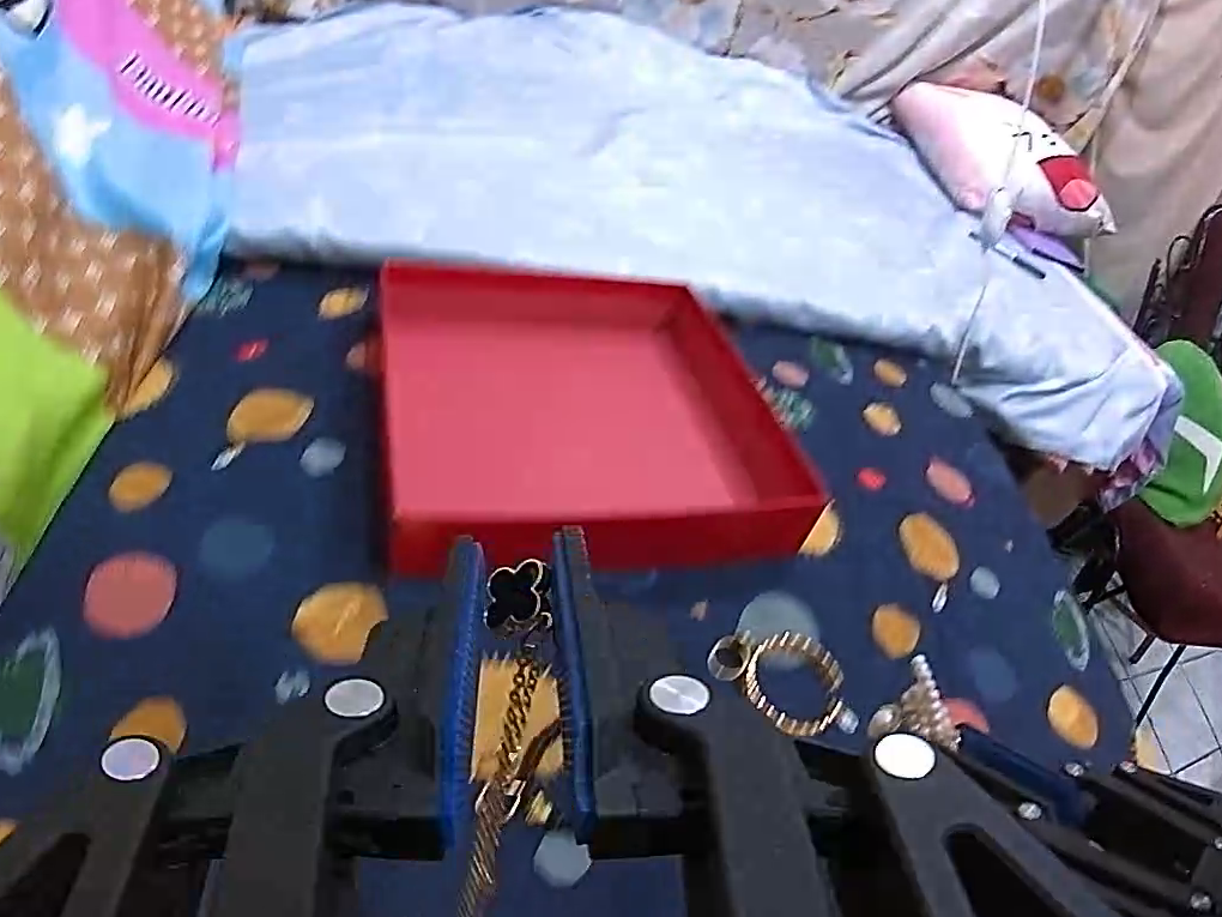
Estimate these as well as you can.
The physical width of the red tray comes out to 24.9 cm.
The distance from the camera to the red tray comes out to 49.2 cm.
